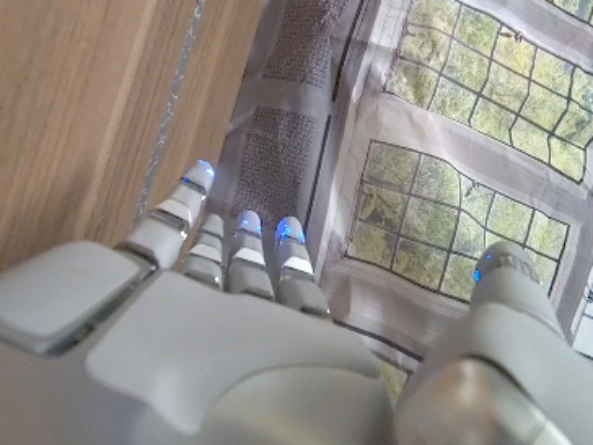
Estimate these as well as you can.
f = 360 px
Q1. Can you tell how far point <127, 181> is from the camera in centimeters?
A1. 25

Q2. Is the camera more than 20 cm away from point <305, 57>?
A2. yes

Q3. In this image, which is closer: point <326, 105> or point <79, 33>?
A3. point <79, 33>

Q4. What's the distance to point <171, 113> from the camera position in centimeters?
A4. 30

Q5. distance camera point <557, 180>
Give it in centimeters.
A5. 55

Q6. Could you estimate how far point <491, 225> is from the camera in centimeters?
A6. 53

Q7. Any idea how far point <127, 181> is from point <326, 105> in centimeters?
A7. 34

